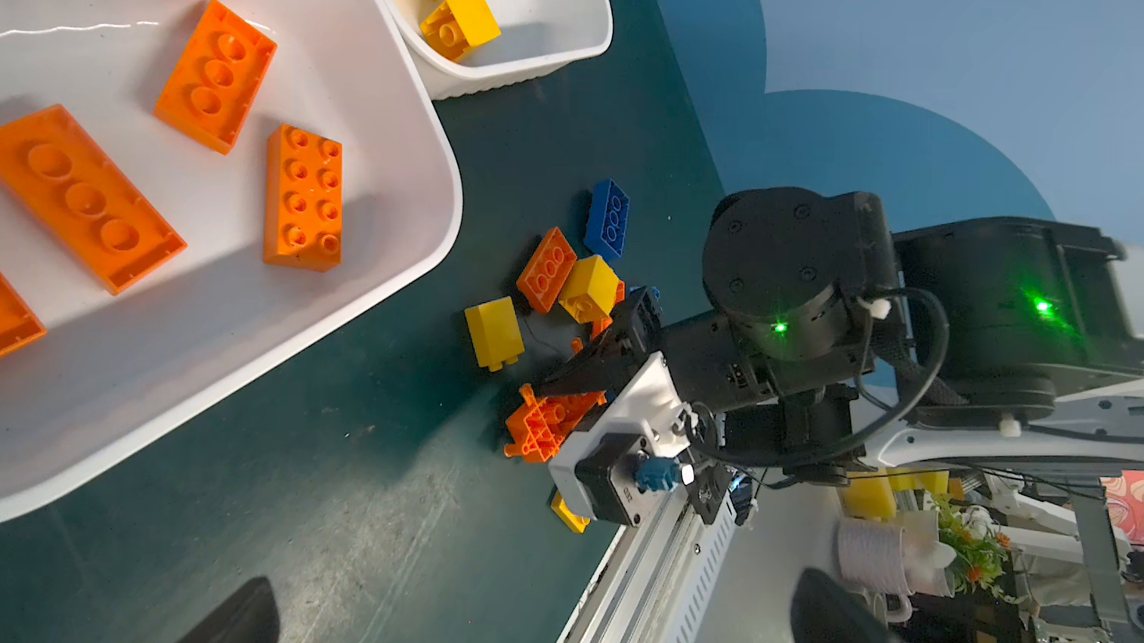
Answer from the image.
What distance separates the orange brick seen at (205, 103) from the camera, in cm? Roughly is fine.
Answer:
roughly 23 centimetres
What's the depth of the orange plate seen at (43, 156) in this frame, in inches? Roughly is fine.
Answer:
roughly 7 inches
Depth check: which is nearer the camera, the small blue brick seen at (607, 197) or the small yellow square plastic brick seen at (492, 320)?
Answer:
the small yellow square plastic brick
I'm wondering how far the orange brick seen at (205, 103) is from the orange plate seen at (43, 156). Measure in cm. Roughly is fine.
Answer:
roughly 6 centimetres
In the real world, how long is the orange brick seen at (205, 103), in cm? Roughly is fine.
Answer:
roughly 6 centimetres
